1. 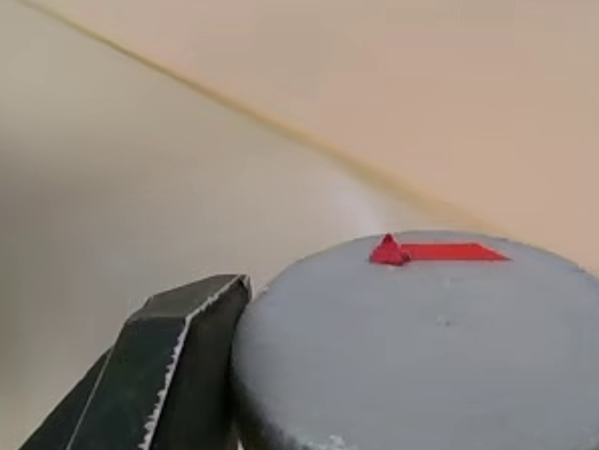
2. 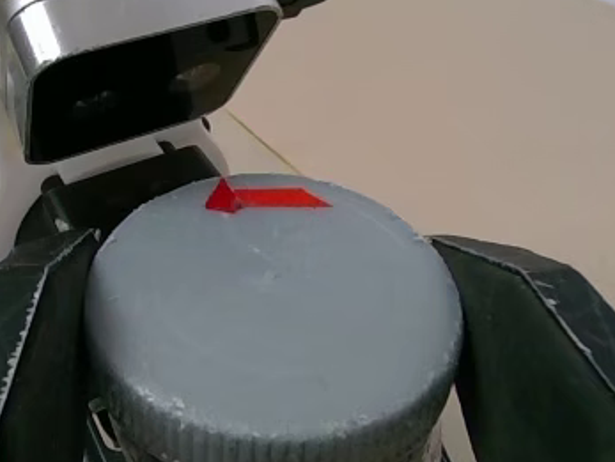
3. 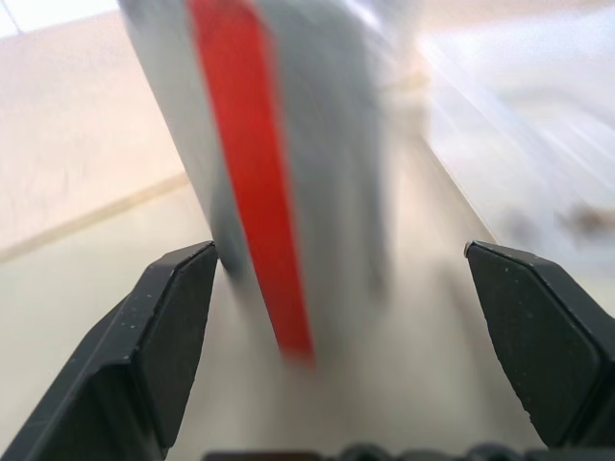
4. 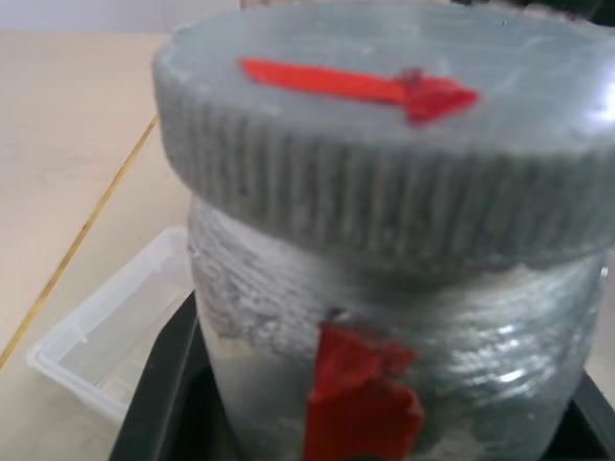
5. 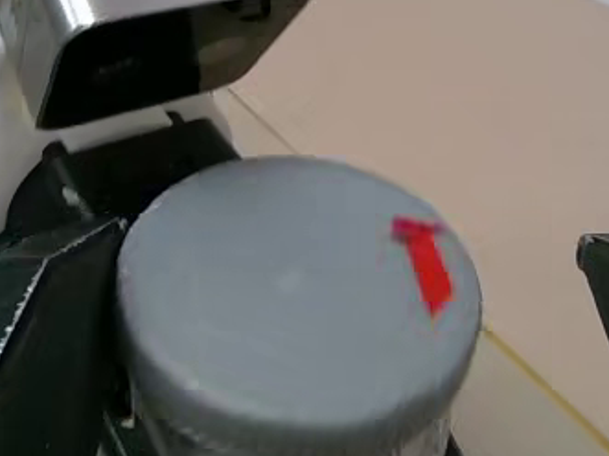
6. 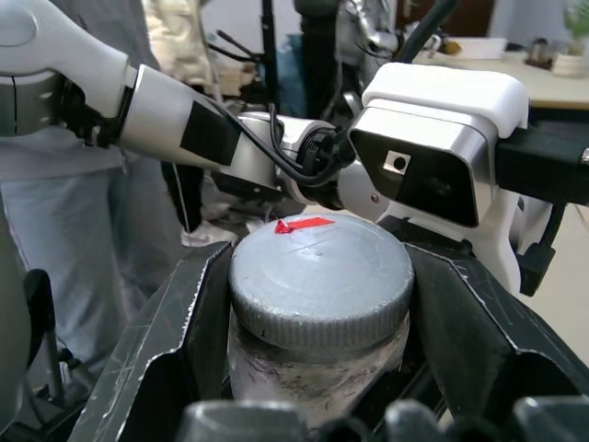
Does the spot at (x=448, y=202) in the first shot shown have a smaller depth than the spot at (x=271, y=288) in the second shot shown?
No

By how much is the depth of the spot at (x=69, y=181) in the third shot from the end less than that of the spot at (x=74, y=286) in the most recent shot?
47.4 cm

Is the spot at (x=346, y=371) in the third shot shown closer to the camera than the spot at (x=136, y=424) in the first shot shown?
No

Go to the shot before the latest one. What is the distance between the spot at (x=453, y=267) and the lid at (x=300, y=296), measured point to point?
2.2 cm

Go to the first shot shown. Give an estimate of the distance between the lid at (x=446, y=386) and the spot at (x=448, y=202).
23.9 cm

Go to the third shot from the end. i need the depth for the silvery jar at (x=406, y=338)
5.7 cm

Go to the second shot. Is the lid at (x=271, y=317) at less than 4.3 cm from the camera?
No

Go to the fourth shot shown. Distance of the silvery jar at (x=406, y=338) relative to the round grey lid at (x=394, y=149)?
2.7 cm

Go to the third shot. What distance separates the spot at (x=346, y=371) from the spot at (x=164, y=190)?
11.2 cm

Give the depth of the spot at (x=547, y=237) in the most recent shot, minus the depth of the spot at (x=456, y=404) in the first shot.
9.8 cm

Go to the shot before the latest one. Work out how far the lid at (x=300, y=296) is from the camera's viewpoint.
9.1 cm

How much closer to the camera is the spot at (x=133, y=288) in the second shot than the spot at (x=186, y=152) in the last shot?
19.2 cm

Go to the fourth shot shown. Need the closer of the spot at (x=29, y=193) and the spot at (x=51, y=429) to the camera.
The spot at (x=51, y=429)

